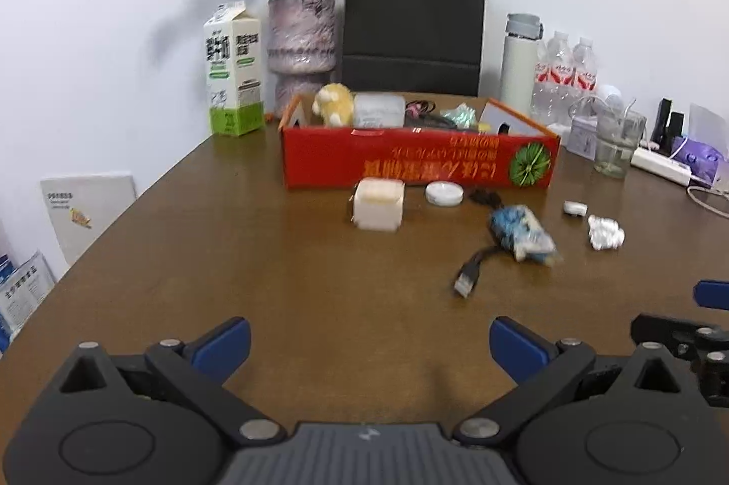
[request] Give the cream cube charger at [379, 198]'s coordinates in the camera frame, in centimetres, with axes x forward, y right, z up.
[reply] (32.6, 0.8, 2.5)
